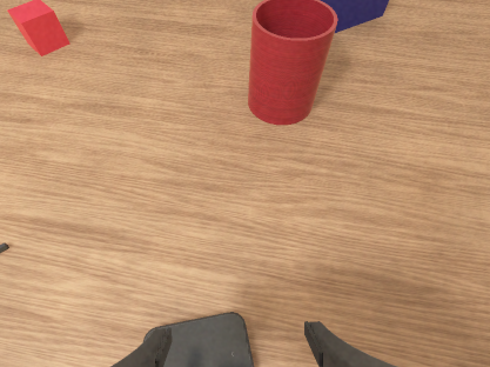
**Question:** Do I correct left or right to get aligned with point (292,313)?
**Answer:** Right

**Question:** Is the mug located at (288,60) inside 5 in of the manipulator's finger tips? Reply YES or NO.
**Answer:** NO

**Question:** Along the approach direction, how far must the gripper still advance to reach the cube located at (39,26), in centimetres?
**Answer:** 23.4 cm

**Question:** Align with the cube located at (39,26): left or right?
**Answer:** Left

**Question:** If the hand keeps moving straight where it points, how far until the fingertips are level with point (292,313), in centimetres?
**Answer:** 6.8 cm

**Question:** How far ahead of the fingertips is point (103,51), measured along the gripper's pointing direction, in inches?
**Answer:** 10.1 in

